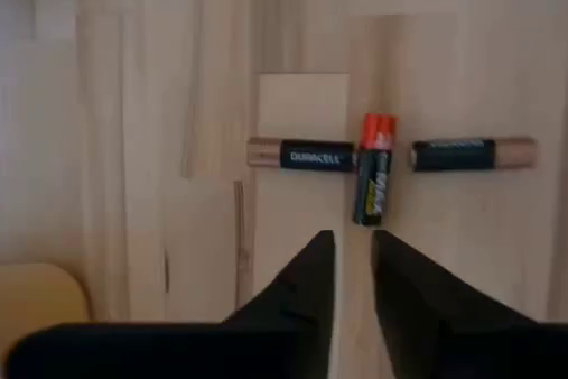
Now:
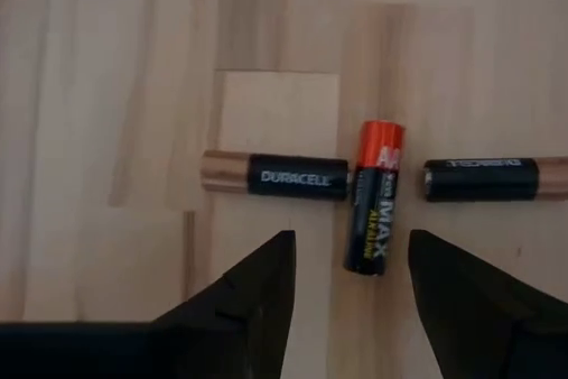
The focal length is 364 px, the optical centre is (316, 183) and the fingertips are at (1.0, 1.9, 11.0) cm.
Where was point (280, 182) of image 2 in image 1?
[304, 160]
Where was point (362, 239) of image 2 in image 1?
[364, 201]
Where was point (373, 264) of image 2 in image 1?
[373, 218]
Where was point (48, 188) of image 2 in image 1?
[136, 167]
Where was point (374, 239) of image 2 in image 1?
[373, 201]
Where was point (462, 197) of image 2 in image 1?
[440, 169]
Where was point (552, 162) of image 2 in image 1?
[507, 142]
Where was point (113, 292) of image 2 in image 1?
[188, 241]
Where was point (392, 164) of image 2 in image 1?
[386, 145]
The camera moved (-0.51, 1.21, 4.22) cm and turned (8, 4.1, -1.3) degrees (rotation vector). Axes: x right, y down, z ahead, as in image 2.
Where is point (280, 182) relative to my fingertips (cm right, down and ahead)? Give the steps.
Same point in image 1: (304, 160)
Lens distortion: small
Corrected for the turn = (304, 160) rotated by (-8, -4.1, 1.3) degrees = (278, 210)
Shift in y = 210 - 182 = 28 px
Pixels from centre = 210 - 183 = 27 px
Depth = (focal length × move down - pixels from centre × move ahead) / shift = (364 × 1.21 - 27 × 4.22) / 28 = (440.44 - 113.94) / 28 = 326.5 / 28 = 11.7 cm
Right of the camera = (x - centre x) × depth / focal length = (280 - 316) × 11.7 / 364 = -1.2 cm
Down from the camera = (y - centre y) × depth / focal length = (182 - 183) × 11.7 / 364 = 0.0 cm
From the fingertips = (right, down, depth) - fingertips = (-1.2, 0.0, 11.7) - (1.0, 1.9, 11.0) = (-2.2, -1.9, 0.7) cm
Between the fingers? maybe
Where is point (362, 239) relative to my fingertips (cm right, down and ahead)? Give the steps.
Same point in image 1: (364, 201)
Lens distortion: small
Corrected for the turn = (364, 201) rotated by (-8, -4.1, 1.3) degrees = (337, 253)
Shift in x = 337 - 362 = -25 px
Pixels from centre = 337 - 316 = 21 px
Depth = (focal length × move right - pixels from centre × move ahead) / shift = (364 × (-0.51) - 21 × 4.22) / (-25) = (-185.64 - 88.62) / (-25) = -274.26 / (-25) = 11.0 cm
Right of the camera = (x - centre x) × depth / focal length = (362 - 316) × 11.0 / 364 = 1.4 cm
Down from the camera = (y - centre y) × depth / focal length = (239 - 183) × 11.0 / 364 = 1.7 cm
From the fingertips = (right, down, depth) - fingertips = (1.4, 1.7, 11.0) - (1.0, 1.9, 11.0) = (0.4, -0.2, 0.0) cm
Between the fingers? yes
